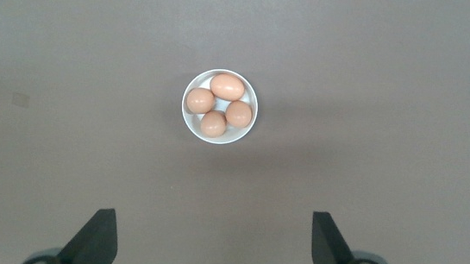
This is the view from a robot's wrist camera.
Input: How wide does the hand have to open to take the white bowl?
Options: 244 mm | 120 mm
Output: 120 mm
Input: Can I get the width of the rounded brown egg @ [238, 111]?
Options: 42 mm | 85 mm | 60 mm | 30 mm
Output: 42 mm
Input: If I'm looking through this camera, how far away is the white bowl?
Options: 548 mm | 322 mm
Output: 548 mm
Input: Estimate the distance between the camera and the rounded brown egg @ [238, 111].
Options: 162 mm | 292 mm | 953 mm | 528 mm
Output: 528 mm
